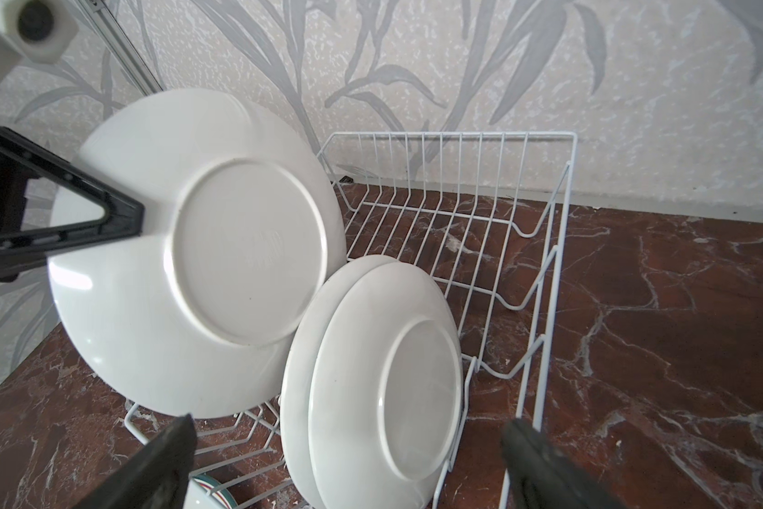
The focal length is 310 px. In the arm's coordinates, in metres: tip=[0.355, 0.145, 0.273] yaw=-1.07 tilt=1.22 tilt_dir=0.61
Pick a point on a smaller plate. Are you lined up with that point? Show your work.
Smaller plate: pixel (323, 306)
Spot straight below the gripper: (411, 499)
Offset right in the image ≈ -0.032 m
Offset up in the image ≈ 0.092 m
Image right, in the arm's axes = (cos(yaw), sin(yaw)) = (cos(-1.07), sin(-1.07)) = (0.480, -0.877)
Image up, in the arm's axes = (-sin(yaw), cos(yaw)) = (0.877, 0.480)
Move = offset right * image right + offset up * image up = -0.032 * (0.480, -0.877) + 0.092 * (0.877, 0.480) = (0.065, 0.072) m
Target = tip + move = (0.355, 0.145) + (0.065, 0.072) = (0.420, 0.217) m
Distance to move = sqrt(0.065^2 + 0.072^2) = 0.097 m
Lined up (within 0.02 m)? 0.097 >= 0.02, so no
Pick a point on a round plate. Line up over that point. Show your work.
Round plate: pixel (182, 304)
Spot straight below the gripper: (411, 499)
Offset right in the image ≈ -0.092 m
Offset up in the image ≈ 0.070 m
Image right, in the arm's axes = (cos(yaw), sin(yaw)) = (cos(-1.07), sin(-1.07)) = (0.480, -0.877)
Image up, in the arm's axes = (-sin(yaw), cos(yaw)) = (0.877, 0.480)
Move = offset right * image right + offset up * image up = -0.092 * (0.480, -0.877) + 0.070 * (0.877, 0.480) = (0.017, 0.114) m
Target = tip + move = (0.355, 0.145) + (0.017, 0.114) = (0.372, 0.259) m
Distance to move = sqrt(0.017^2 + 0.114^2) = 0.115 m
Lined up already (within 0.02 m)? 0.115 >= 0.02, so no
